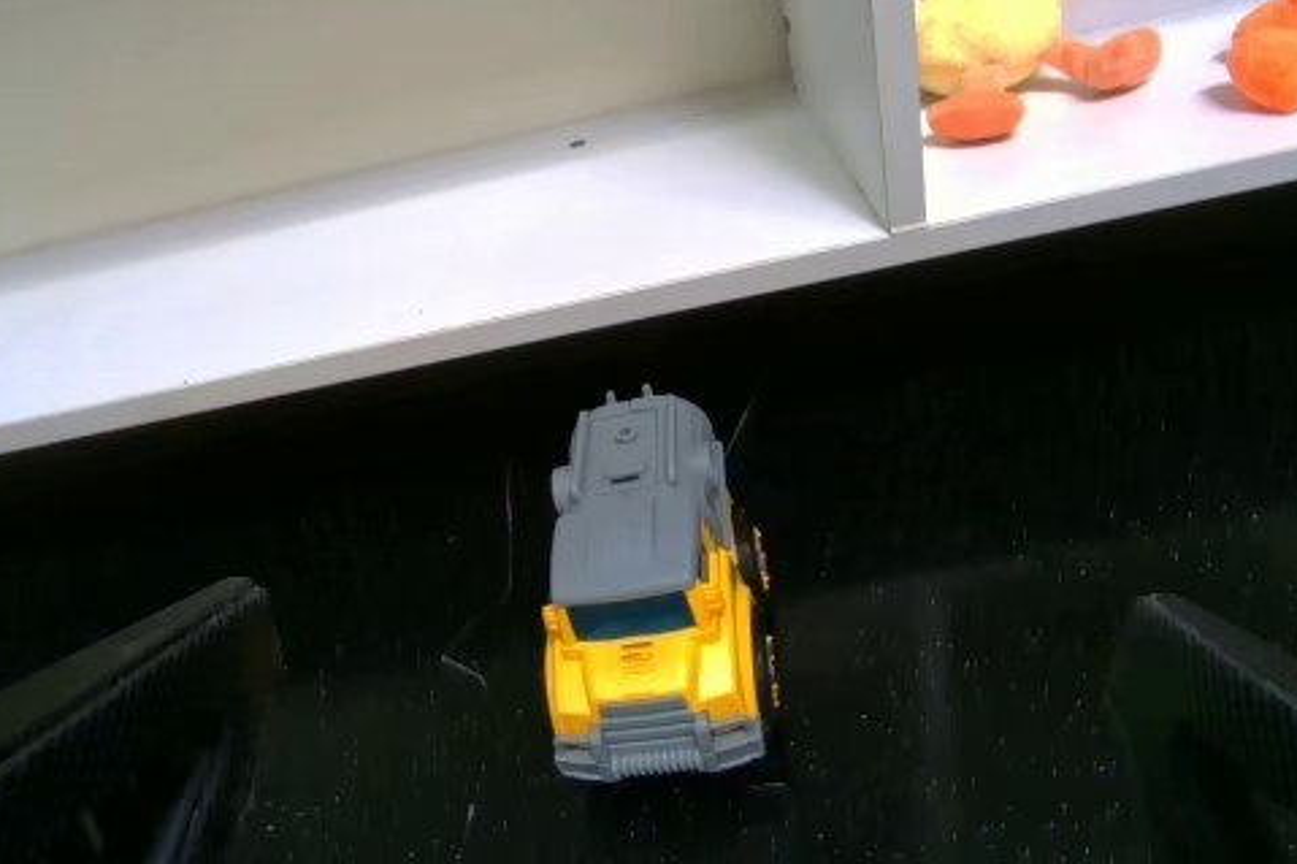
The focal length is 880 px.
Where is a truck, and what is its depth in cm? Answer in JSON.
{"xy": [664, 689], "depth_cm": 21.9}
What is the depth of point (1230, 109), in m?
0.305
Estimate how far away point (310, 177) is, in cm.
47.2
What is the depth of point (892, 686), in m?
0.254
